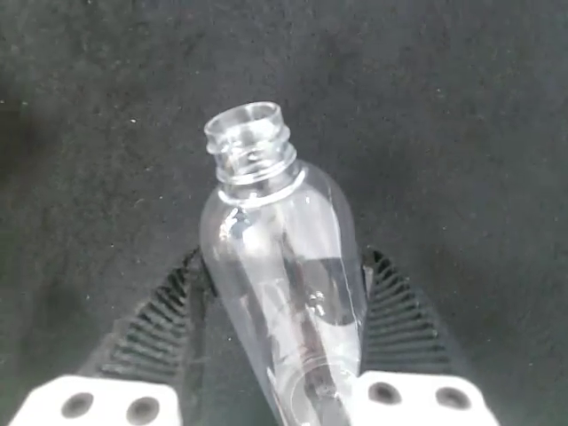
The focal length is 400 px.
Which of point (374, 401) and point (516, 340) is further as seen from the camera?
point (516, 340)

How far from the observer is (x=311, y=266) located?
116 mm

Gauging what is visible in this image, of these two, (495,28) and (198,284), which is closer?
(198,284)

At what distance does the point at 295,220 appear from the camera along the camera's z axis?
0.114 m

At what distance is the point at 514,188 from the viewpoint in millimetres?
161

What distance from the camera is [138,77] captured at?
0.151 metres

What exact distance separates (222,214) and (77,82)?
85 mm

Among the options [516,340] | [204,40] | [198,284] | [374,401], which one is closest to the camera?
[374,401]

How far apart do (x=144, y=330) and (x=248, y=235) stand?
0.036m

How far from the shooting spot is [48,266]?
16.2 centimetres

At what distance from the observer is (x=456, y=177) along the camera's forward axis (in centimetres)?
16.0

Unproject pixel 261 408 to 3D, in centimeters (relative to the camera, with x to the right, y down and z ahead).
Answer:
(-0.7, 8.4, 16.9)

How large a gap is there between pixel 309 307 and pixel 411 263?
2.49 inches

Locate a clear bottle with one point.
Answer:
(280,257)

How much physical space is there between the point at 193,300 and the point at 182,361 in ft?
0.064

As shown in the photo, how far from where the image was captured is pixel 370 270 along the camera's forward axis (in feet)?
0.376

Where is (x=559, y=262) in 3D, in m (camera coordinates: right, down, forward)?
(0.115, 0.022, 0.166)

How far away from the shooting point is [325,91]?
153 mm
